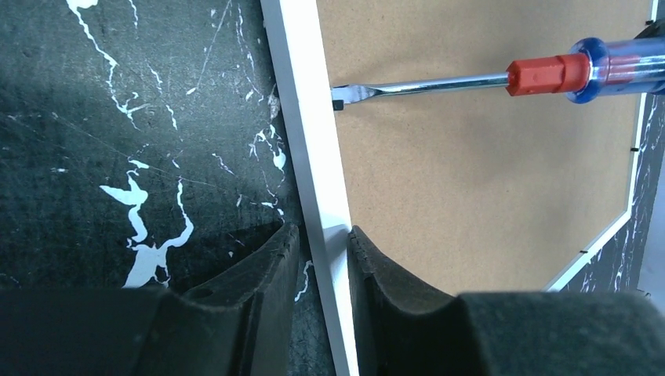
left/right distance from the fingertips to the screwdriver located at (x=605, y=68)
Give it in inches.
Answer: Roughly 4.0in to the right.
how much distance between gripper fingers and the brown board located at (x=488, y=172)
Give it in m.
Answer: Approximately 0.132m.
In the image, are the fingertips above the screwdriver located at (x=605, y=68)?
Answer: No.
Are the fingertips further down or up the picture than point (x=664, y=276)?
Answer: The fingertips are further up in the picture.
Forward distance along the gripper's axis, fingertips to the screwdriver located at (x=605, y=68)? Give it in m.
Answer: 0.028m more.
